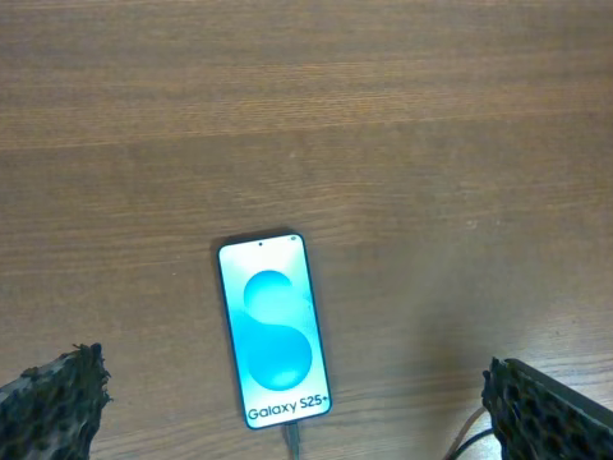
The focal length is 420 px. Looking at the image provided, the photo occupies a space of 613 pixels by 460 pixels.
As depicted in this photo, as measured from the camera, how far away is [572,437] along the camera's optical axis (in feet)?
0.23

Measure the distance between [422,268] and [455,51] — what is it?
0.706 feet

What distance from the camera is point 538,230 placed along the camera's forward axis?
409 millimetres

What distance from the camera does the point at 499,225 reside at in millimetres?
402

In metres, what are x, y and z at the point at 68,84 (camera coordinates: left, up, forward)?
(0.200, 0.122, 0.345)

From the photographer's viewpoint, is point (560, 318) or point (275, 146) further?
point (560, 318)

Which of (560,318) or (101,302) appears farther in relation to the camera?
(560,318)

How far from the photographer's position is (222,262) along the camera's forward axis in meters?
0.35

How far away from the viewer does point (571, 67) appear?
1.400ft

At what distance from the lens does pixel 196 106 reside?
0.36 m

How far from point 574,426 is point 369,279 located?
30.7 centimetres

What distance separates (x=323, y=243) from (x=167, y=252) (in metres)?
0.14

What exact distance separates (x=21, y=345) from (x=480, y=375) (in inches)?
15.76

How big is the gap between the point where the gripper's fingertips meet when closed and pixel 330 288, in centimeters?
27.7

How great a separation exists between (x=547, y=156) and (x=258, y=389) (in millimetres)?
356

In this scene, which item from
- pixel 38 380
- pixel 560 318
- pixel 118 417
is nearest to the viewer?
pixel 38 380

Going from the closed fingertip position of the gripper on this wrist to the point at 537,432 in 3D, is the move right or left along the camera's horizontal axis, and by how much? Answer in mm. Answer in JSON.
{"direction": "right", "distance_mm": 47}

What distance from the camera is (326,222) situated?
1.227ft

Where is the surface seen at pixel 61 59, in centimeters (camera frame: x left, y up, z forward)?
(20.6, 14.4, 34.5)

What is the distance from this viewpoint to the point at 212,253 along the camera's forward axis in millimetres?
356

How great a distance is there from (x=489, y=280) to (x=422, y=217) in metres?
0.09

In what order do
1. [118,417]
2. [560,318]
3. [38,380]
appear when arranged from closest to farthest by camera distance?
1. [38,380]
2. [118,417]
3. [560,318]

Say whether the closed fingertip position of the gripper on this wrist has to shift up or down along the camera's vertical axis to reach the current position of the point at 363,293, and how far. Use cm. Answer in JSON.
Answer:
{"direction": "down", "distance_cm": 2.3}

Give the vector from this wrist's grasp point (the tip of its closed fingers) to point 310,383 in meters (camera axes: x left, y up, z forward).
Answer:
(-0.005, -0.097, 0.258)

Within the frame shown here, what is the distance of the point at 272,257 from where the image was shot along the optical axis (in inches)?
13.90

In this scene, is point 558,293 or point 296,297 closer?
point 296,297

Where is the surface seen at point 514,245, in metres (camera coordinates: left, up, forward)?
(-0.202, -0.016, 0.403)
